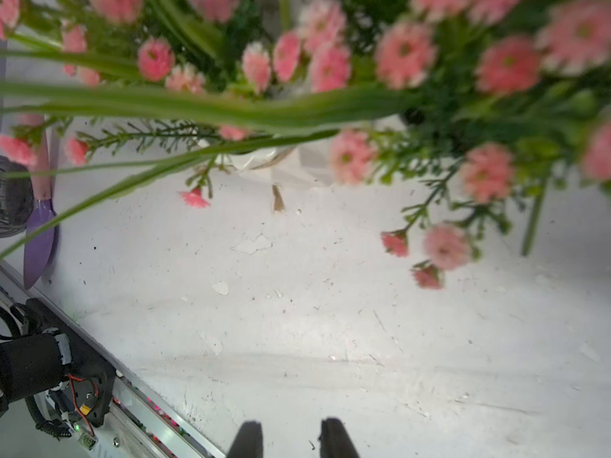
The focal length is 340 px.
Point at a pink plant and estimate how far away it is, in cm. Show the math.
Position in the image: (405, 56)
Opposite edges: (374, 57), (436, 51)
Apparent size = sqrt((436 - 374)^2 + (57 - 51)^2) = 62 px
Physical size: about 1.1 cm
Depth = focal length * physical size / apparent size = 340 * 1.1 / 62 = 6.0 cm
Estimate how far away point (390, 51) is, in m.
0.060
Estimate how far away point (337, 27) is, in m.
0.070
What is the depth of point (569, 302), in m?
0.163
